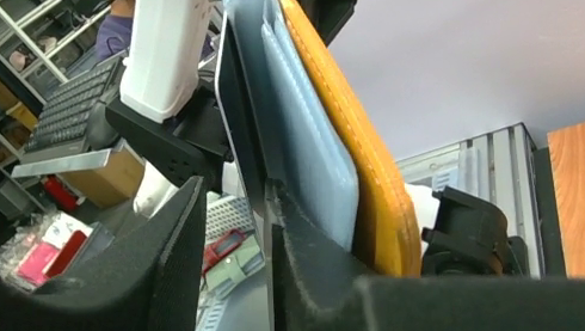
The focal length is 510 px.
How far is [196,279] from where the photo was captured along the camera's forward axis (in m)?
0.134

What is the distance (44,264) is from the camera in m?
3.382

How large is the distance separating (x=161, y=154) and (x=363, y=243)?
0.394 meters

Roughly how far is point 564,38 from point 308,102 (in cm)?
64.1

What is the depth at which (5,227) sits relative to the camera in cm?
412.5

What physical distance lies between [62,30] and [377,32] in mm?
4255

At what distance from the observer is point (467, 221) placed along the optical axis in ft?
1.509

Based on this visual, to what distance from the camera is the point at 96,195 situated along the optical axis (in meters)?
4.224

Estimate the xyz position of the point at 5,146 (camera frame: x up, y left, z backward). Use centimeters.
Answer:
(16.2, 249.9, -428.4)

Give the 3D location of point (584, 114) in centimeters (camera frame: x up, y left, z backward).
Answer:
(6.9, -38.4, -69.9)

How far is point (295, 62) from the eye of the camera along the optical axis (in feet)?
0.377

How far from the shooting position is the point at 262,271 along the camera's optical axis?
83.2 centimetres

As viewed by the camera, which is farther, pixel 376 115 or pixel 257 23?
pixel 376 115

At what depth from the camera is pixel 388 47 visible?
28.06 inches

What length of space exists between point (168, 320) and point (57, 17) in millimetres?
4769

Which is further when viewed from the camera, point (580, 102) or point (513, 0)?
point (580, 102)

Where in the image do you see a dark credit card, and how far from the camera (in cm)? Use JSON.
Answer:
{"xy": [233, 96], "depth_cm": 13.7}

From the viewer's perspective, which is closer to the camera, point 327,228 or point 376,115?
point 327,228
